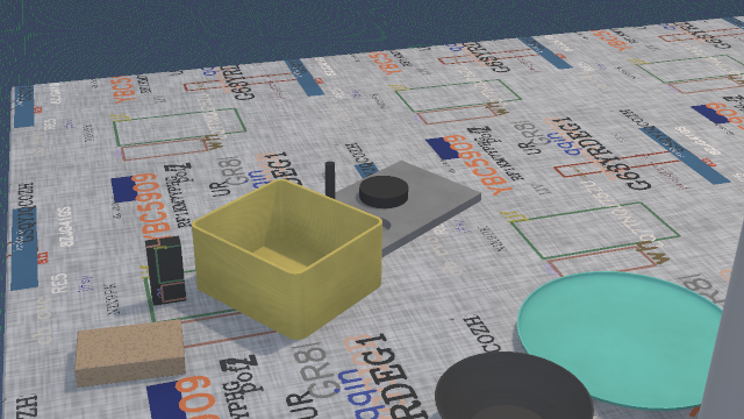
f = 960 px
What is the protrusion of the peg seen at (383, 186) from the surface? Approx. 1.1 centimetres.
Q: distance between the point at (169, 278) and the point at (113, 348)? Approx. 8.3 centimetres.
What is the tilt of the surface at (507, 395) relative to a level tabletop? Approx. 48°.
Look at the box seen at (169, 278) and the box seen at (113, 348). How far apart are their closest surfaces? Approx. 4.4 centimetres.
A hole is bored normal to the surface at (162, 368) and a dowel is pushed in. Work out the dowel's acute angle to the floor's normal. Approx. 90°.
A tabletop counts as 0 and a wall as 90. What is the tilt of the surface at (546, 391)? Approx. 50°.
